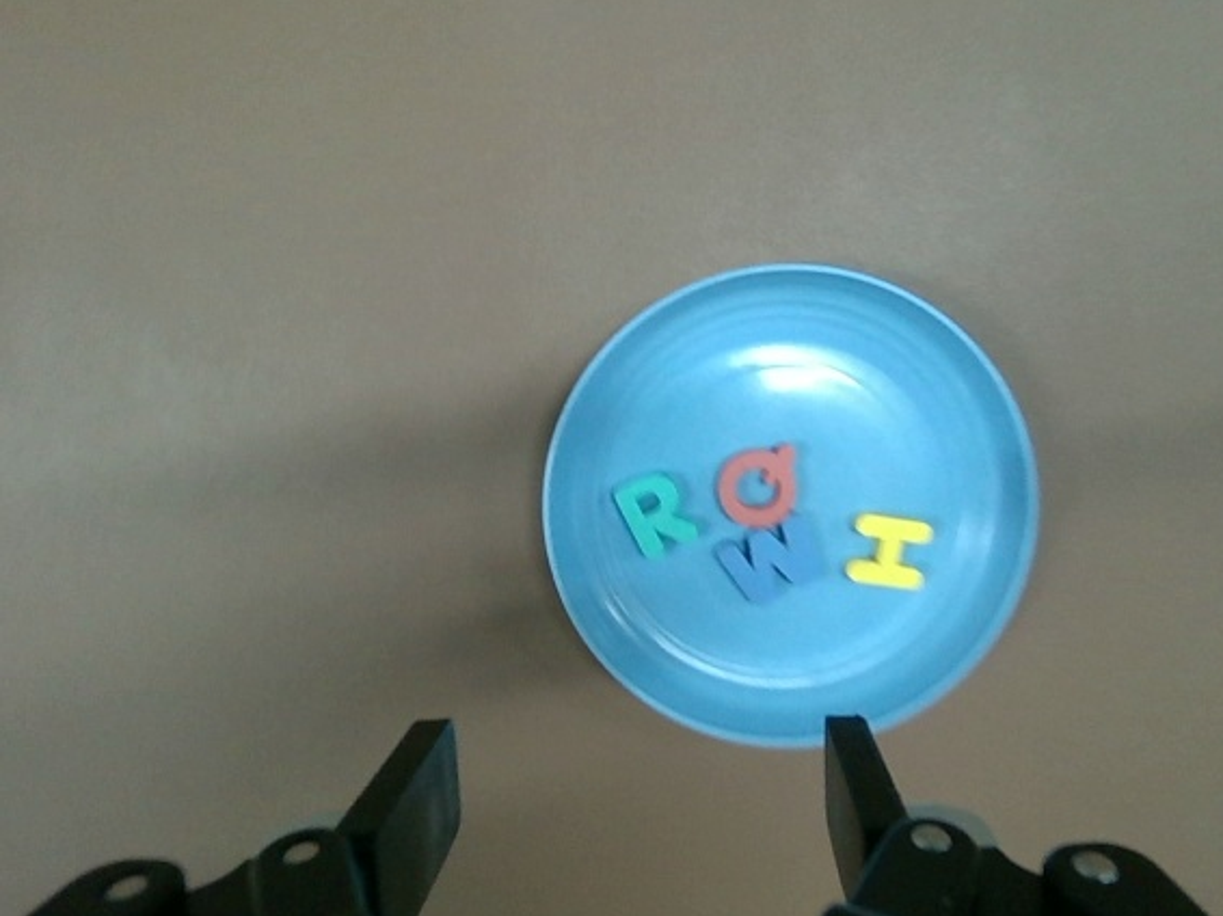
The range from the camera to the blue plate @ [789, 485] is 34.8cm.
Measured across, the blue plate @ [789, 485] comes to 19.6cm.
